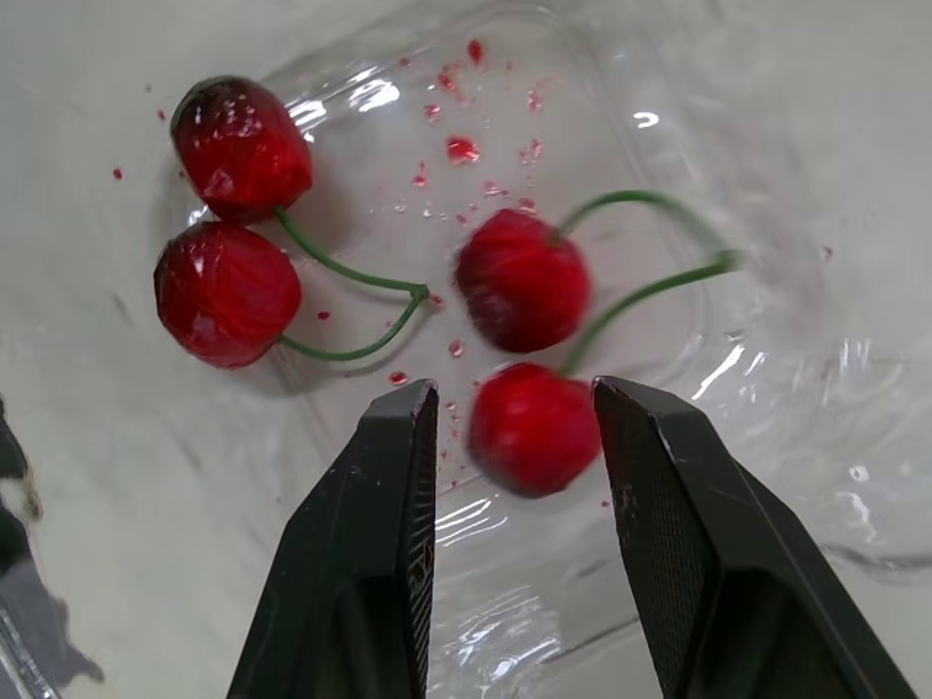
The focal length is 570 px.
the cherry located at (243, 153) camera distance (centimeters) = 12
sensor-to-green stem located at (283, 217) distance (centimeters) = 14
